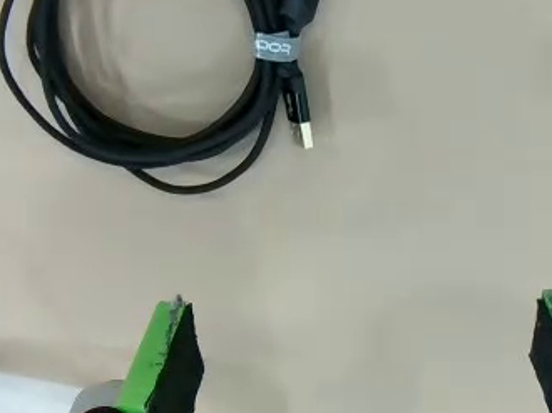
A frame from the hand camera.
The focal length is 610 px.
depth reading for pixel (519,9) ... 231 millimetres
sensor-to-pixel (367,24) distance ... 249 millimetres
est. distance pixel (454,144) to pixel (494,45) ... 49 millimetres
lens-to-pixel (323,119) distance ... 273 millimetres
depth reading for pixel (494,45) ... 241 millimetres
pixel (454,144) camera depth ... 266 millimetres
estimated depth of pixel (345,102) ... 268 millimetres
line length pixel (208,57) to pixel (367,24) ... 74 millimetres
